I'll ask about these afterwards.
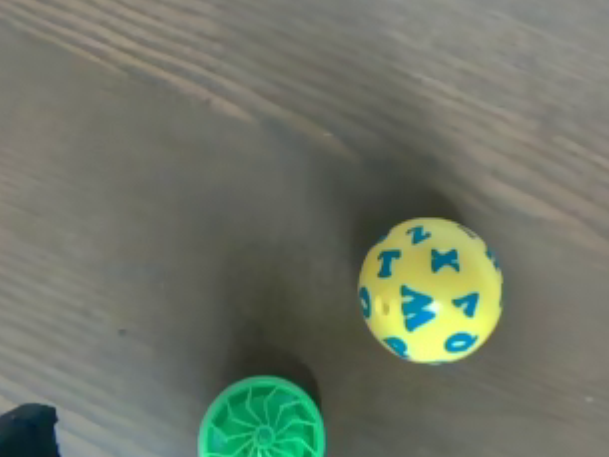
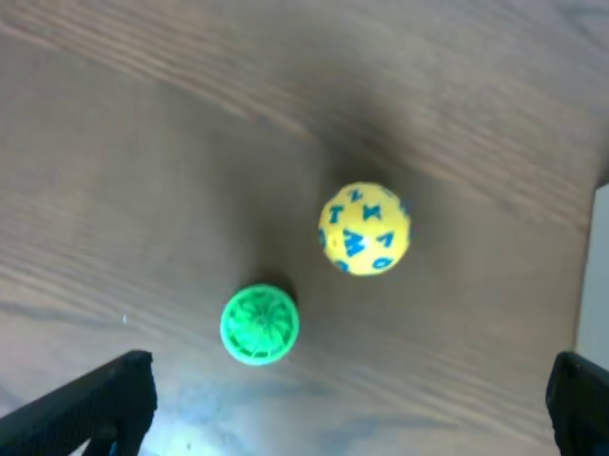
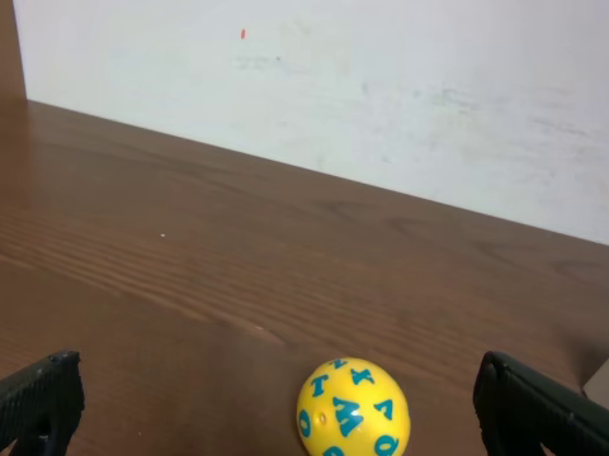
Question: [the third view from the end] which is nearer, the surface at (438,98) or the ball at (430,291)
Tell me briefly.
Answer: Going with the ball at (430,291).

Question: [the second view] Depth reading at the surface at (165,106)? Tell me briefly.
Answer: About 13.3 inches.

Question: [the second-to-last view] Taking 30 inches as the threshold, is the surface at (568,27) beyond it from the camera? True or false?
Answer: false

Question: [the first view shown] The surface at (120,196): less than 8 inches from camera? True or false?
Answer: false

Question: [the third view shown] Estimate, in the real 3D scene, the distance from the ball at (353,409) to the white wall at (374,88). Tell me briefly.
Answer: 17.2 inches

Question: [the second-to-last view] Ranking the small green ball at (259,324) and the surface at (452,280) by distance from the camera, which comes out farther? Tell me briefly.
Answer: The surface at (452,280) is the farther one.

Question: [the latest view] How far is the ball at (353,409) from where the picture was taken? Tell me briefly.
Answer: About 8.5 inches.

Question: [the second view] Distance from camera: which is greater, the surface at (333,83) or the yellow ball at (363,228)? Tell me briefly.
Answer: The surface at (333,83) is further away.

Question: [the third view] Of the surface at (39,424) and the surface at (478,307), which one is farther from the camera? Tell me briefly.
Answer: The farther one is the surface at (478,307).

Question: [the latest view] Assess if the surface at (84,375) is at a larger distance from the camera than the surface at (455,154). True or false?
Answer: false

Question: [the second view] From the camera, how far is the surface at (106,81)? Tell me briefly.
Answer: Close to 13.3 inches.

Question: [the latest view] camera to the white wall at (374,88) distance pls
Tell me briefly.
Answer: It's about 21.5 inches away.

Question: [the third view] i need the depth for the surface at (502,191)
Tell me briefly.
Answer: The surface at (502,191) sits about 23.3 inches away.

